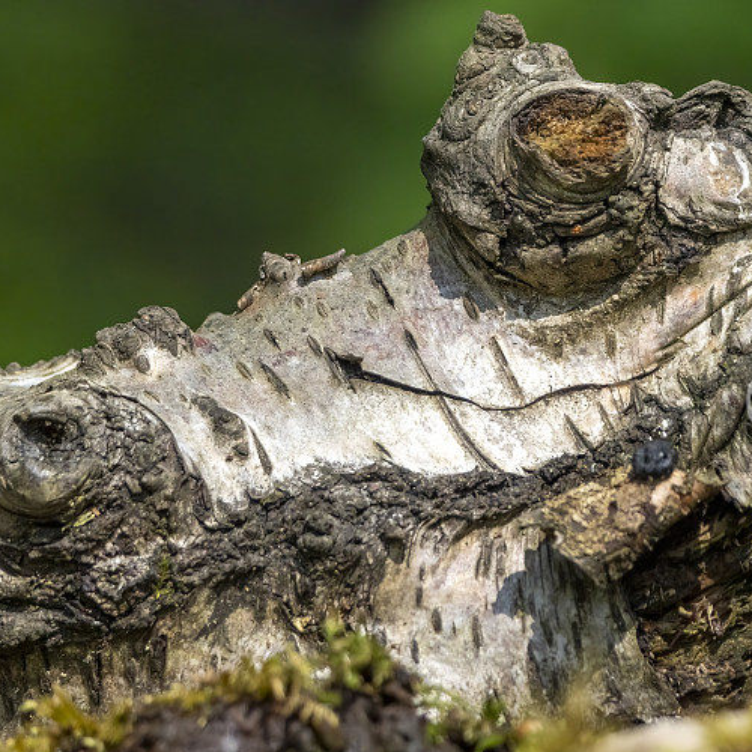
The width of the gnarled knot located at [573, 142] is 28 millimetres.
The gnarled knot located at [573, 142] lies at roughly 385 millimetres from the camera.
